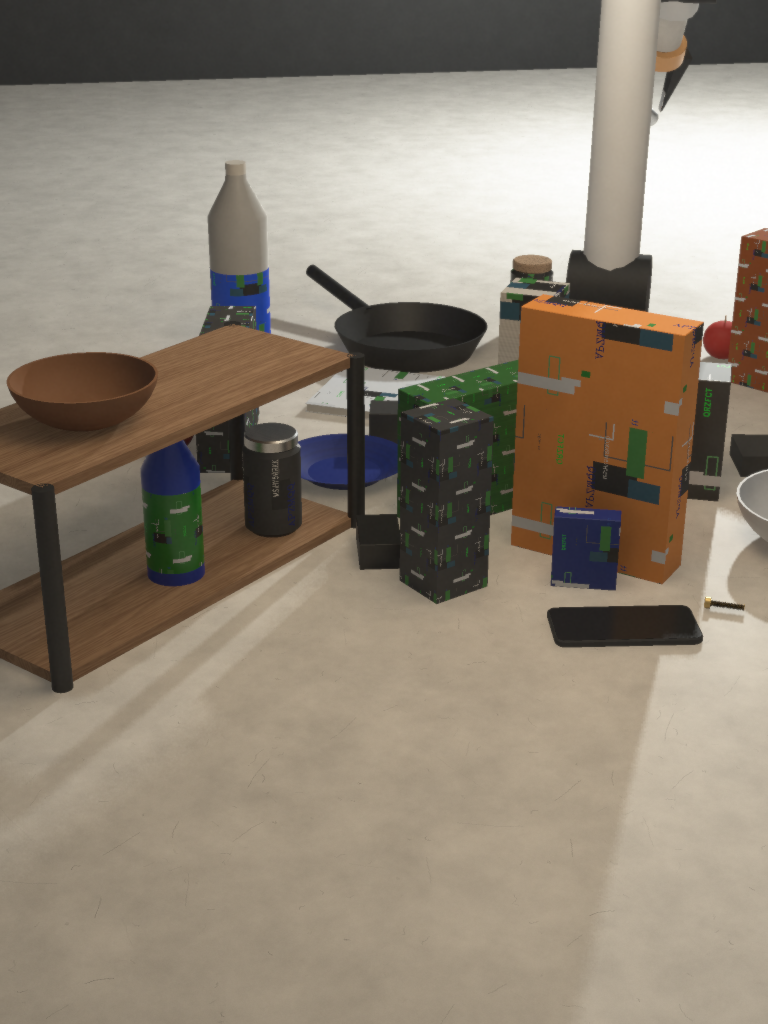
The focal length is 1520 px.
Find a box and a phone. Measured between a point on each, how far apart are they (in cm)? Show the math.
Box: at (585, 548), depth: about 166.3 cm
Phone: at (624, 626), depth: about 159.1 cm
Difference in the image plane: about 8.6 cm
Depth difference = 166.3 - 159.1 = 7.2 cm
Distance = sqrt(difference in the image plane^2 + depth difference^2) = sqrt(8.6^2 + 7.2^2) = 11.2 cm
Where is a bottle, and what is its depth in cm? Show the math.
Location: (239, 246)
Edges: (209, 247), (267, 245)
Apparent size = sqrt((267 - 209)^2 + (247 - 245)^2) = 58 px
Real size: about 8.5 cm
Distance = focal length * real size / apparent size = 1520 * 8.5 / 58 = 222.8 cm
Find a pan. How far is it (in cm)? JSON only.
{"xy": [404, 331], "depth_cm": 248.4}
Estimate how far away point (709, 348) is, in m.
2.360
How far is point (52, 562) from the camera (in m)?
1.425
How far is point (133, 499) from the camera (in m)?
1.895
